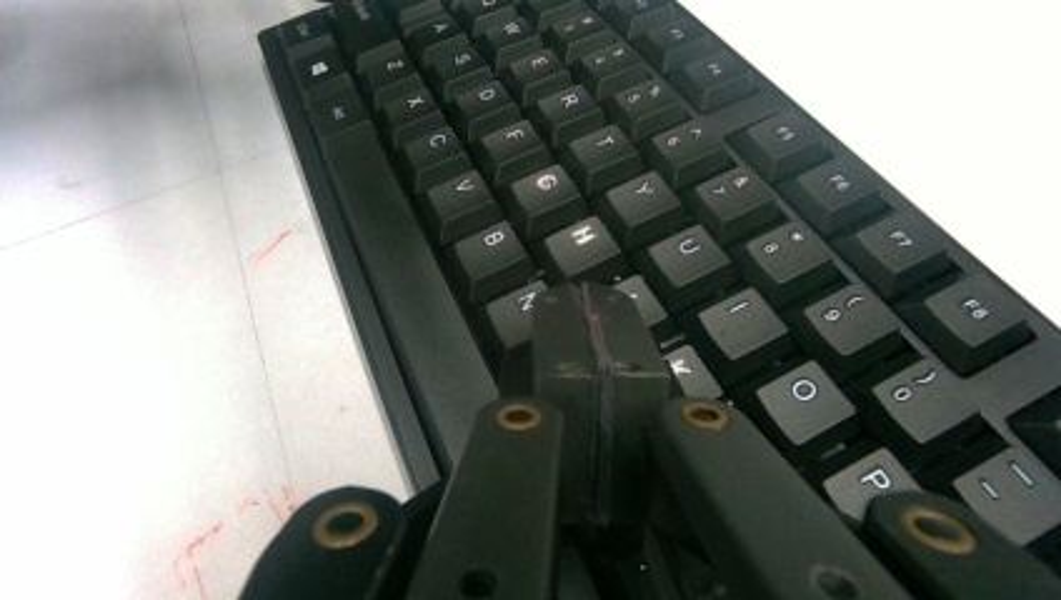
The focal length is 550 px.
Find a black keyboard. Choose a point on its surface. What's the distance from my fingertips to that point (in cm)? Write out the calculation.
Where the fingertips would meet: pixel (572, 330), depth ≈ 11.2 cm
Black keyboard: pixel (546, 143), depth ≈ 14.8 cm
Forward = object depth - fingertip depth = 14.8 - 11.2 = 3.6 cm
Right of the fingertips ≈ -0.4 cm
Down from the fingertips ≈ -4.9 cm
Straight-line distance = √(forward² + right² + down²) = √(3.6² + (-0.4)² + (-4.9)²) = 6.1 cm
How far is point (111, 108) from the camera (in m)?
0.195
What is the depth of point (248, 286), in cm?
15.1
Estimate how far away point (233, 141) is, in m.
0.182
